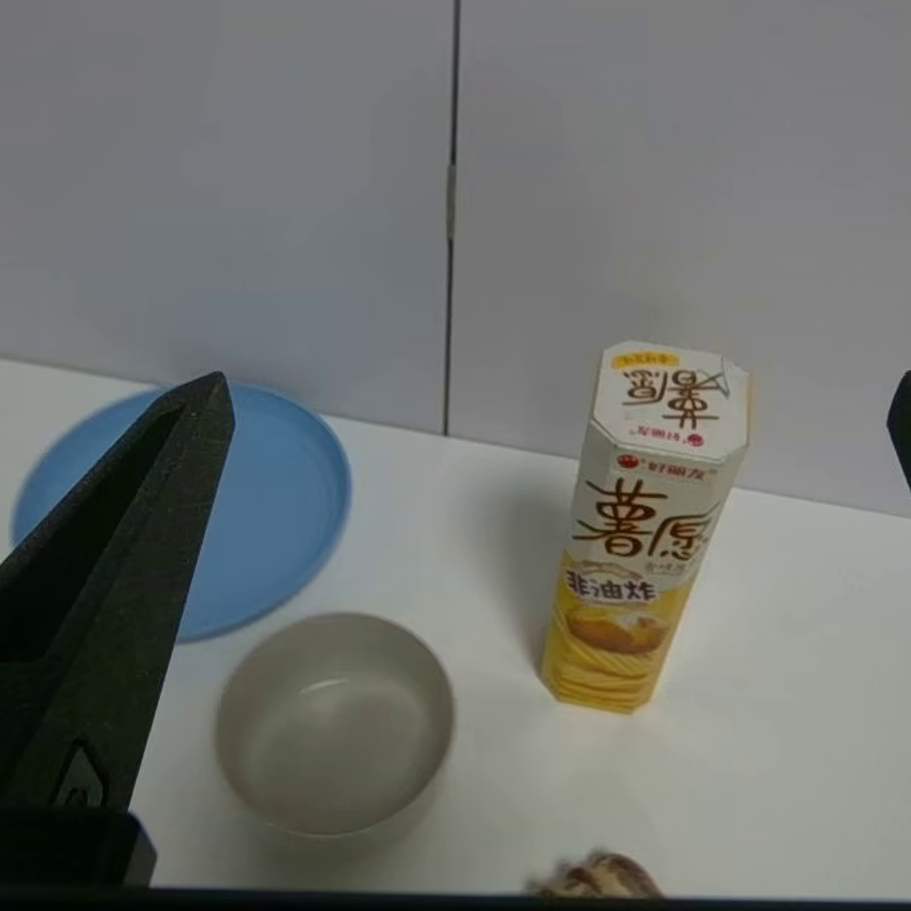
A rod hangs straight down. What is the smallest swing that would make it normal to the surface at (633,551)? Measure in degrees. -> 90 deg
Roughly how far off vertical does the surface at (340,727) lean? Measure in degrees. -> 86 deg
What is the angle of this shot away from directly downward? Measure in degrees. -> 43 deg
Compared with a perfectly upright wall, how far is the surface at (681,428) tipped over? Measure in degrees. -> 83 deg
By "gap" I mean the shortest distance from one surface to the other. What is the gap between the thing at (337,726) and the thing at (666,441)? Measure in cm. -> 5 cm
